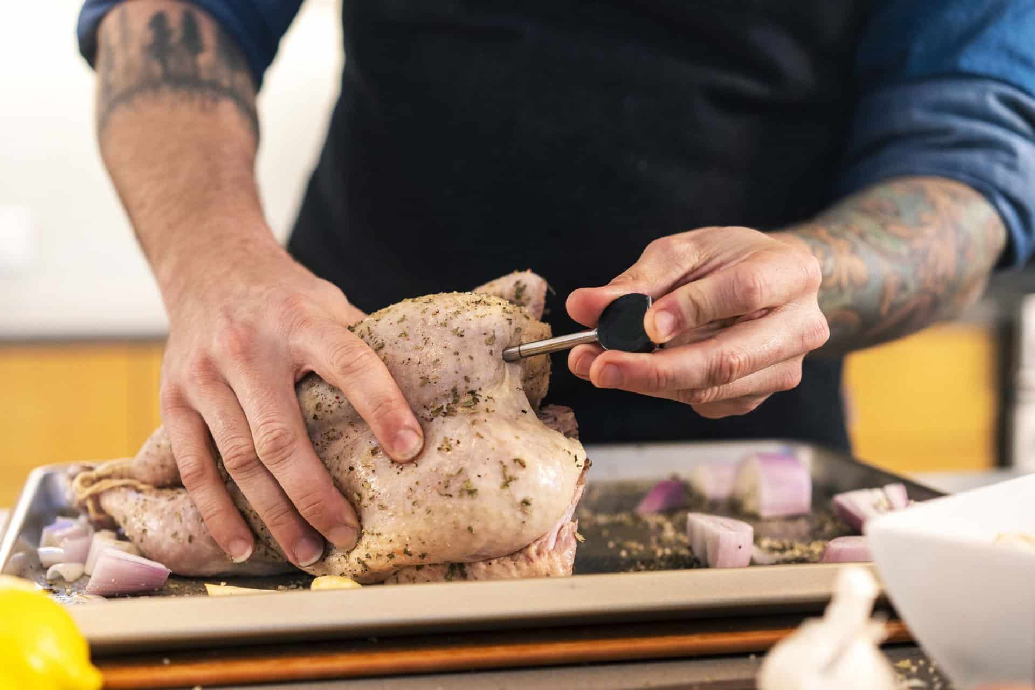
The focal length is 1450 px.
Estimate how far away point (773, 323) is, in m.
0.796
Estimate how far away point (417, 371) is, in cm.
83.3
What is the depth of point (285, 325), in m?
0.824
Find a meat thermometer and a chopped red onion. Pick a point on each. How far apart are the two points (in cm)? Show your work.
Meat thermometer: at (605, 333), depth ≈ 75.6 cm
Chopped red onion: at (125, 574), depth ≈ 81.6 cm
Gap in the image plane ≈ 29.8 cm
Depth gap = 81.6 - 75.6 = 6.0 cm
Distance = √(gap in the image plane² + depth gap²) = √(29.8² + 6.0²) = 30.4 cm
